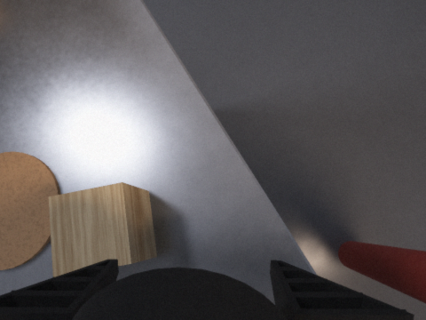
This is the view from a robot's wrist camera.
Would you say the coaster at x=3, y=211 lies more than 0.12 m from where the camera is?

yes

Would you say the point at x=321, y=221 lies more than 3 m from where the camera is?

no

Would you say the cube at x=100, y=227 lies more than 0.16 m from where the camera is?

yes

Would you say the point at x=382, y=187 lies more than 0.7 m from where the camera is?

yes

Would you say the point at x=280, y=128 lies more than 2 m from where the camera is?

no

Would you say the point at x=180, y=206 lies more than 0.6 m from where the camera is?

no

